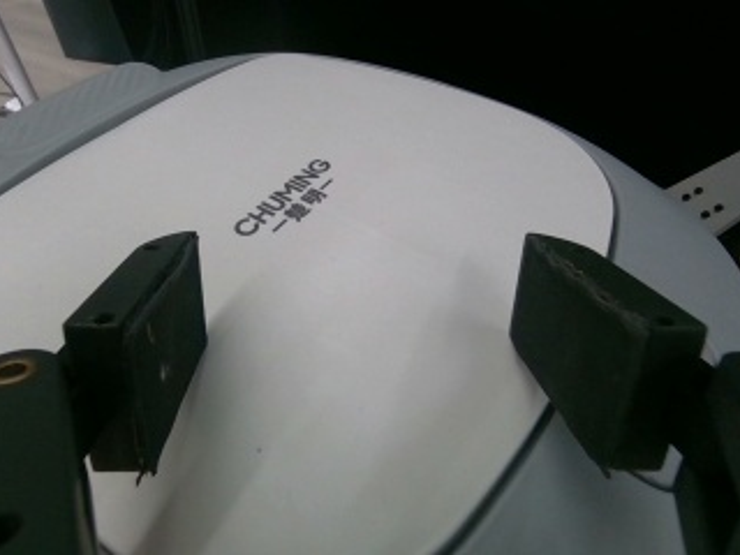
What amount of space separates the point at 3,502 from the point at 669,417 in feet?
0.292

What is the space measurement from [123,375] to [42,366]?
0.011 m

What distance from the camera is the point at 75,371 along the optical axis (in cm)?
7.2

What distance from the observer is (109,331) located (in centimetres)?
7.0

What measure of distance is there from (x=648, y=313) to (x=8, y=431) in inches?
3.53

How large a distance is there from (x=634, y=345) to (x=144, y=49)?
1.957 m

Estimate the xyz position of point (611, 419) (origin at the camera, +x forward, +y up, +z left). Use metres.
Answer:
(0.083, -0.023, -0.039)

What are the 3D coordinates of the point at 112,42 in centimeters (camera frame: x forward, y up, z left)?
(166.0, 81.3, 89.2)

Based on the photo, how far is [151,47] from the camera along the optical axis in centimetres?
167.4

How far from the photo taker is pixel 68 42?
1810mm

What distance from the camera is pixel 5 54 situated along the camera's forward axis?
1.572m

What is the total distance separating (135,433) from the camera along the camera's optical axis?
7.7cm

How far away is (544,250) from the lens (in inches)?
4.05

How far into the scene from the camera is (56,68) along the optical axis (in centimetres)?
199.0

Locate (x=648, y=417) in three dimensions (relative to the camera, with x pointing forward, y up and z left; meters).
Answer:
(0.081, -0.022, -0.043)

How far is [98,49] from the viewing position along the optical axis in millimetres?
1736
